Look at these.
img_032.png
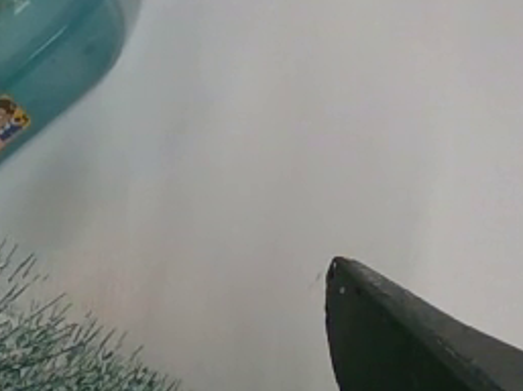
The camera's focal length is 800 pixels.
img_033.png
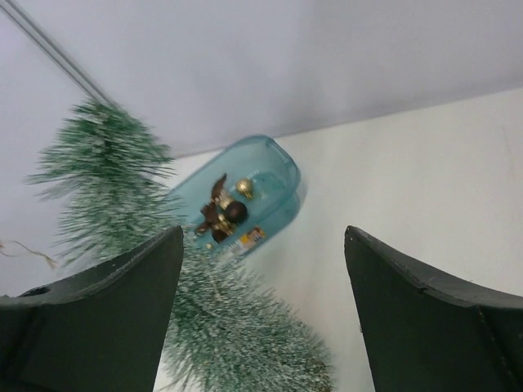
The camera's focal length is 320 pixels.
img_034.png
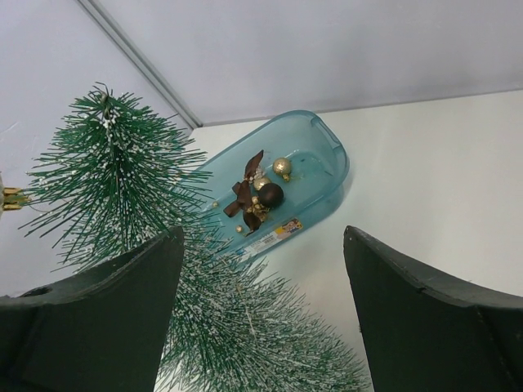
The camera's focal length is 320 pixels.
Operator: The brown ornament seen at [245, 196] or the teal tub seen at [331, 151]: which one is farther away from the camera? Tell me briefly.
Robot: That would be the brown ornament.
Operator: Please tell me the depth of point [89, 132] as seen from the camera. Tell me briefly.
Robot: Roughly 116 mm.
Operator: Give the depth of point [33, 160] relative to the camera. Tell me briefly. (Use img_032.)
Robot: Estimated at 504 mm.
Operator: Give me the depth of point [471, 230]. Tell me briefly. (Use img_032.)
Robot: It's 408 mm away.
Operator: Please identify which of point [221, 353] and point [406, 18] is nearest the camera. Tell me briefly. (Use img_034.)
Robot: Point [221, 353] is nearer.
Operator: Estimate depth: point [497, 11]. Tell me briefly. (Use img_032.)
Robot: Around 455 mm.
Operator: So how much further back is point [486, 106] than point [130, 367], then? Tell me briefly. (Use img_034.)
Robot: Looks like 420 mm.
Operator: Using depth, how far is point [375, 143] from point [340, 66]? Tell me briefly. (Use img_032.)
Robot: Roughly 56 mm.
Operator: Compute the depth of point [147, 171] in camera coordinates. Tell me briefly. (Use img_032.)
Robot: Depth: 475 mm.
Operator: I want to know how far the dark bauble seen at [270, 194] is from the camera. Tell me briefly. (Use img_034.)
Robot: Maybe 582 mm.
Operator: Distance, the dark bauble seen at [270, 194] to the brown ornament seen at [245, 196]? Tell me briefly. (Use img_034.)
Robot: Estimated: 61 mm.
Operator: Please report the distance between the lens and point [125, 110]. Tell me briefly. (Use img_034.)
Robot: It's about 117 mm away.
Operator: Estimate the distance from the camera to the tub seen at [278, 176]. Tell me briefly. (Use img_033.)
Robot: Roughly 694 mm from the viewpoint.
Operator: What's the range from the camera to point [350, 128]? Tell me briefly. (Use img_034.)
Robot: That's 642 mm.
